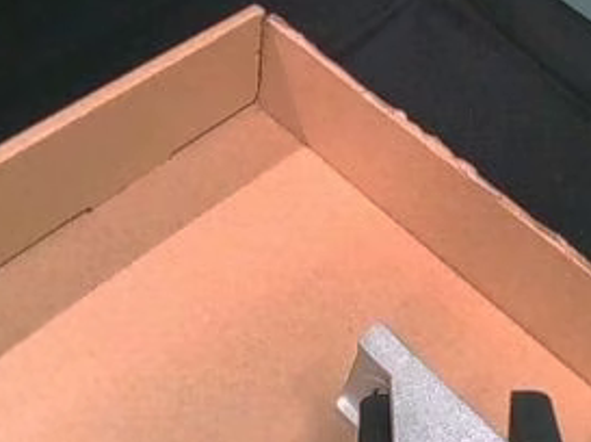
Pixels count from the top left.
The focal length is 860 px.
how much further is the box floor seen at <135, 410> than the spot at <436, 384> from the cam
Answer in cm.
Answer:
7.1
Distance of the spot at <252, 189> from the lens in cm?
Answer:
26.5
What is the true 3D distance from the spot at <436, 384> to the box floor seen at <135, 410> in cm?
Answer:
9.7
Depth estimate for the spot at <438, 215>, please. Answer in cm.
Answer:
24.7
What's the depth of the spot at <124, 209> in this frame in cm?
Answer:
25.6
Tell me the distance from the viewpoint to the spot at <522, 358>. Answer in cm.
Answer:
24.3
